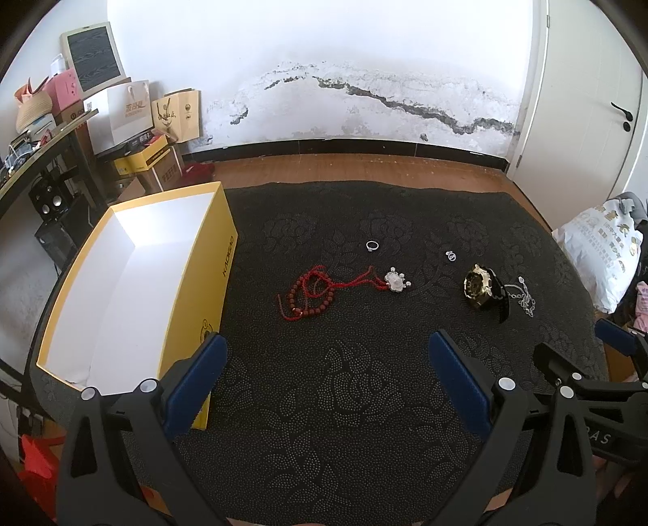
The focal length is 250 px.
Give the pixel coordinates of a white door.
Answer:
(587, 101)

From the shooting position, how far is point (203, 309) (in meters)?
0.244

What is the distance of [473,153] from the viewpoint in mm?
1445

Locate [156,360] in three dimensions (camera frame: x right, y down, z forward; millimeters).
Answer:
(-219, 128, 250)

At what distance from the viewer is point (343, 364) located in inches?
10.27

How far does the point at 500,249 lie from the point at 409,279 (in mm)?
211

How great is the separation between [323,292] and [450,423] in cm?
22.8

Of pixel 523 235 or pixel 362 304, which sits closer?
pixel 362 304

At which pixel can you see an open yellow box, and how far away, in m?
(194, 283), 0.227 m

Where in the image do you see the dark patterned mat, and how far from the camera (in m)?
(348, 396), 0.236 m

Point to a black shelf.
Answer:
(40, 162)

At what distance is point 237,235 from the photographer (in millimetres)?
389

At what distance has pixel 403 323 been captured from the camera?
29.0 cm

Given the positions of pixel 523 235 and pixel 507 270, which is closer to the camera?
pixel 507 270

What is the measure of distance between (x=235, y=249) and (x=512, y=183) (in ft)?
6.375

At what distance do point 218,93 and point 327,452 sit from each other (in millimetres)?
1726

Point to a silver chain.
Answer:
(525, 297)

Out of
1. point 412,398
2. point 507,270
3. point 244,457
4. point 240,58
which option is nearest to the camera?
point 244,457

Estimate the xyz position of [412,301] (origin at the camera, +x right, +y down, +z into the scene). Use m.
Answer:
(0.116, 0.052, 0.312)

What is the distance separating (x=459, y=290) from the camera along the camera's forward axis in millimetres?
320

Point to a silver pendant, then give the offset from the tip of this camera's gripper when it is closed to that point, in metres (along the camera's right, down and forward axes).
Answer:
(396,281), offset (0.097, -0.009, 0.195)

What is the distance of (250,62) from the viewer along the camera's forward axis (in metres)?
1.054

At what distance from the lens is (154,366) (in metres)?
0.244
